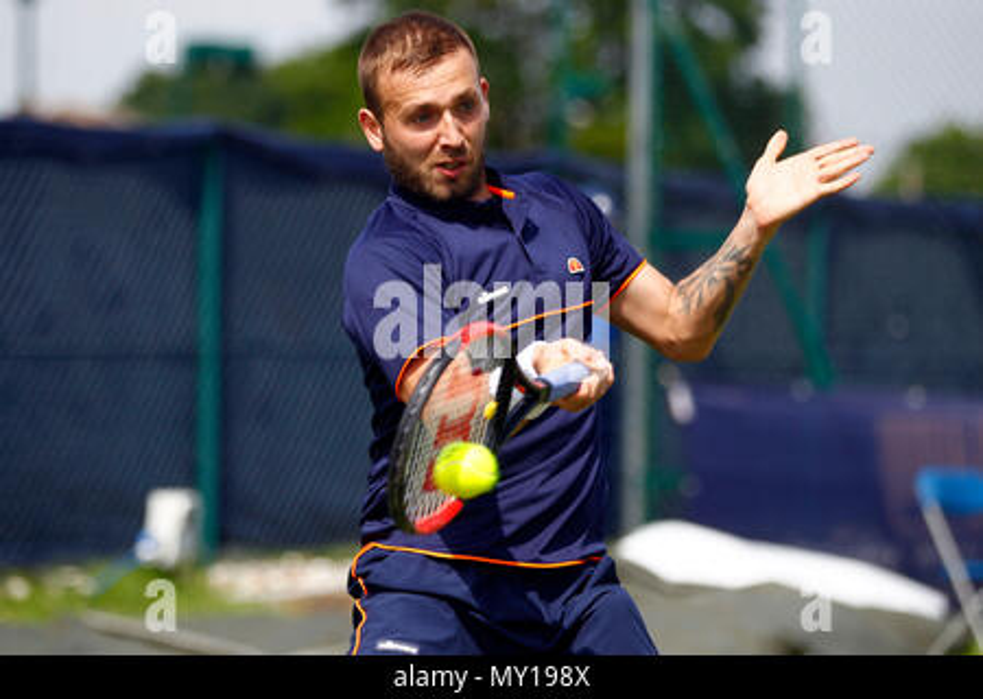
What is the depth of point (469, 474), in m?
4.582
